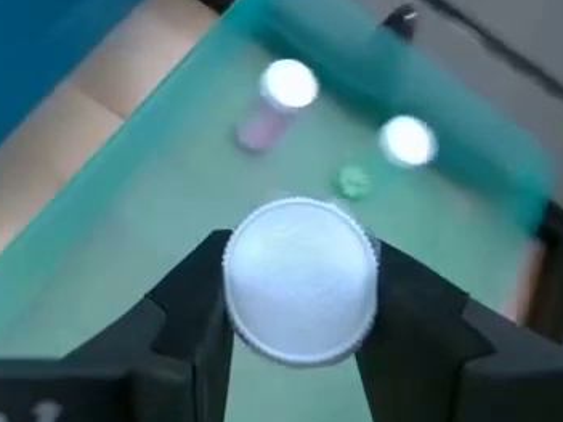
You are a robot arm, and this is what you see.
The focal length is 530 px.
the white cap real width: 1.0 inches.
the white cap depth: 3.3 inches.
